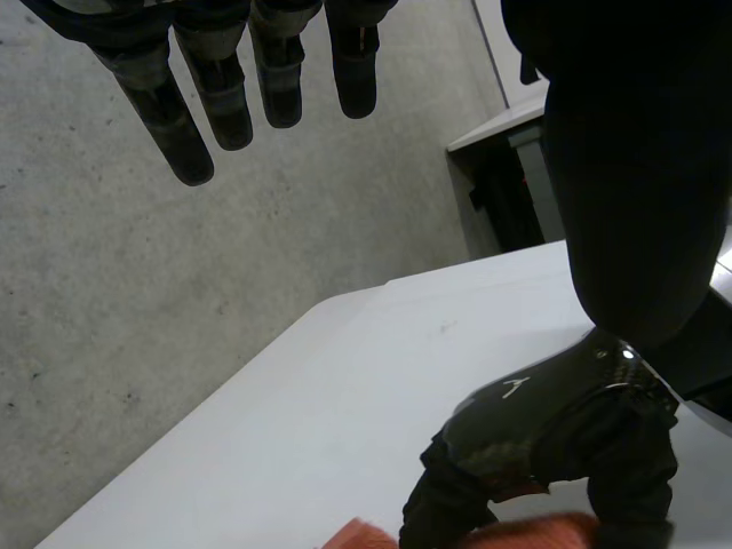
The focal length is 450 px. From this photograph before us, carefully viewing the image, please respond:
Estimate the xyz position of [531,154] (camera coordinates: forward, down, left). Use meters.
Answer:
(1.606, -0.444, -0.589)

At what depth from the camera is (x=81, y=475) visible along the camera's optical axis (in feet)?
1.837

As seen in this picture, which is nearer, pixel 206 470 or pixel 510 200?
pixel 206 470

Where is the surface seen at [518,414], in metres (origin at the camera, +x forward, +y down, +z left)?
(0.198, 0.060, -0.067)

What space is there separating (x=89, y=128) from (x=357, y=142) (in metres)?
0.706

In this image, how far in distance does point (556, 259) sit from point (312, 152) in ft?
2.114

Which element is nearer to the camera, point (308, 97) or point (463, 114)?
point (308, 97)

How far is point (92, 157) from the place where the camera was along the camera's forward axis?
0.647 metres

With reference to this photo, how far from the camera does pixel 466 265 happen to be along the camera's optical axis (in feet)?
2.506

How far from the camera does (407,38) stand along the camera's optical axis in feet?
5.358

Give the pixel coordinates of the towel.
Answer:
[539, 532]

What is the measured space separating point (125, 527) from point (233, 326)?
373 millimetres

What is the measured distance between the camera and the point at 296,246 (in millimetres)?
956

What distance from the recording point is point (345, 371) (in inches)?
22.71

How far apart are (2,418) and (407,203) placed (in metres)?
1.110

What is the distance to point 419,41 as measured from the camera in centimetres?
171.9

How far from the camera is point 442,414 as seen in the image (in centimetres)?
40.9

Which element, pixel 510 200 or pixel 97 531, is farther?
pixel 510 200
